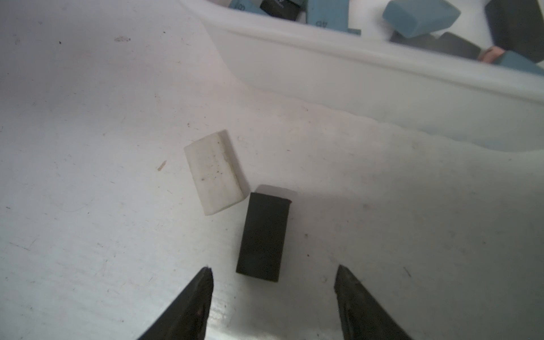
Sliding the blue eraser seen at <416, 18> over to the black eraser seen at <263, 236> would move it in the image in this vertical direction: down.
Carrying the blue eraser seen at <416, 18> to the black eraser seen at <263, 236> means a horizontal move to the left in the frame.
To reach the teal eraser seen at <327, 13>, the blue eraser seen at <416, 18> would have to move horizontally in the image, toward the left.
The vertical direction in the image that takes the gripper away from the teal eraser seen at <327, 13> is down.
